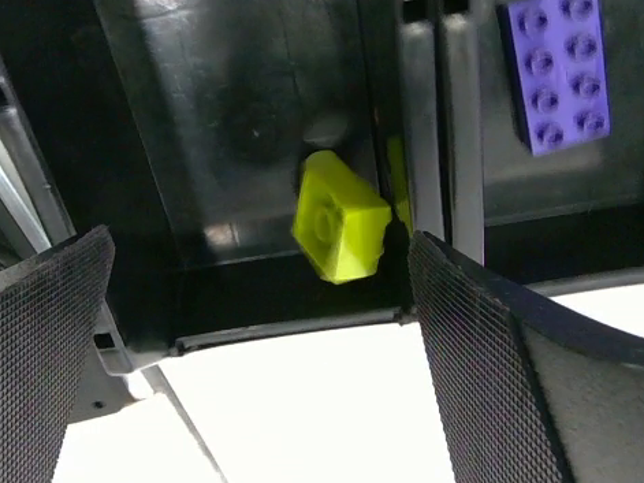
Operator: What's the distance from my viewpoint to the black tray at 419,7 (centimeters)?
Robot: The camera is separated from the black tray at 419,7 by 12.9 centimeters.
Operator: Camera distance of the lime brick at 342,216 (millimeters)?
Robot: From where the picture was taken, the lime brick at 342,216 is about 207 millimeters away.
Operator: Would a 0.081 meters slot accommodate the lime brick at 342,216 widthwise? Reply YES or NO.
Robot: YES
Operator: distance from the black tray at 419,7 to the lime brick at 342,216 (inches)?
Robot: A string stretched from the black tray at 419,7 to the lime brick at 342,216 would measure 3.8 inches.
